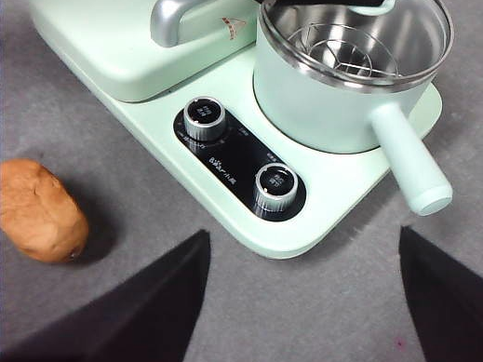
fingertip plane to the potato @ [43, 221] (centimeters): 15.6
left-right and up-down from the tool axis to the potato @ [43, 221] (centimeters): left by 18.7 / down by 9.0
